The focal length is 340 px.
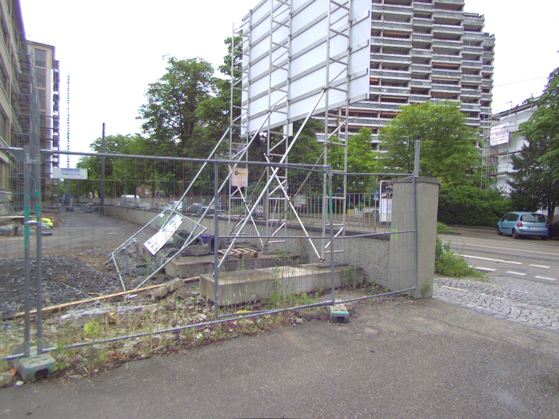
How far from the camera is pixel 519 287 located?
23.8 feet

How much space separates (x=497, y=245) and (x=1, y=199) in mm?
32325

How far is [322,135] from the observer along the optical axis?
641 cm

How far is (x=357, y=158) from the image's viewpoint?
49.4 meters

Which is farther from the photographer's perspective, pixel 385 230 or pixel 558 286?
pixel 558 286

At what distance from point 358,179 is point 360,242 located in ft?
186

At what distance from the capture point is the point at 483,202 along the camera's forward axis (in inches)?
1137

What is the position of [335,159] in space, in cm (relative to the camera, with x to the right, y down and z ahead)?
(822, -712, 5135)

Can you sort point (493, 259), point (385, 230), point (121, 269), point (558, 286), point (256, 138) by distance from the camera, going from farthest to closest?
point (256, 138), point (493, 259), point (558, 286), point (121, 269), point (385, 230)

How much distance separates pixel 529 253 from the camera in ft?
41.2

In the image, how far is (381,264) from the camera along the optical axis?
20.6 feet

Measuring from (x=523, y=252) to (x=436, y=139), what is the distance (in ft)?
55.2

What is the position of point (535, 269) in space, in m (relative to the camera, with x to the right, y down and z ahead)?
(7.18, 1.62, 9.86)

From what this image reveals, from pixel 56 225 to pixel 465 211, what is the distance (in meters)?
30.6

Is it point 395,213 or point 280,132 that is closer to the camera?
point 395,213

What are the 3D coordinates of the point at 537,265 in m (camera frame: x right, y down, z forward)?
(7.72, 1.60, 10.49)

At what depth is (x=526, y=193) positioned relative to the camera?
26.6 metres

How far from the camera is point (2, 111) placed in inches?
1208

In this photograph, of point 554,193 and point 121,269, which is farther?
point 554,193

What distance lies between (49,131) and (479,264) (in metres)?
73.3

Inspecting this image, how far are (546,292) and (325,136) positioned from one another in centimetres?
528

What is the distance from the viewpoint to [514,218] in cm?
2122

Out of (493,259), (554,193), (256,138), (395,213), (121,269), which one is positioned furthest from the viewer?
(554,193)
